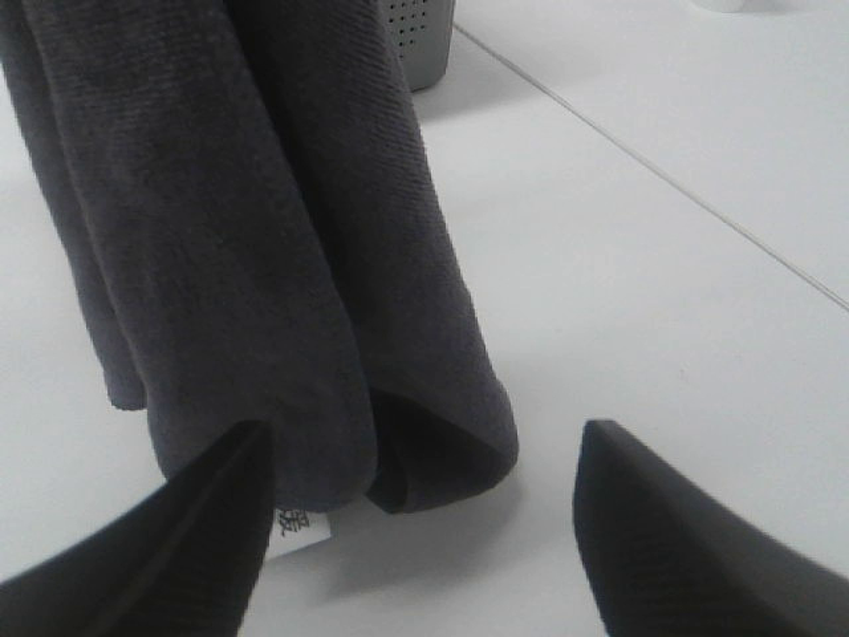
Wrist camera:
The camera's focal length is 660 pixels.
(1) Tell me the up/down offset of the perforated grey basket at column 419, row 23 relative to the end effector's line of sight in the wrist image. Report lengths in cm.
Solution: up 8.3 cm
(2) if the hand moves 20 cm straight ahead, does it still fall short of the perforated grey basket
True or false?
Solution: true
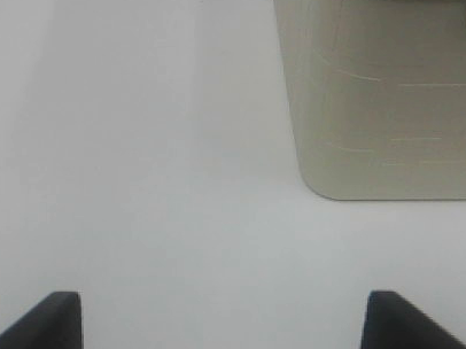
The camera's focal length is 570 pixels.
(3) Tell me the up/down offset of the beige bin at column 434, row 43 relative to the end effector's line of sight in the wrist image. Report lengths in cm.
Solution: up 2.9 cm
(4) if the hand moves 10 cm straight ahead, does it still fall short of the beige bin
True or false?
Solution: true
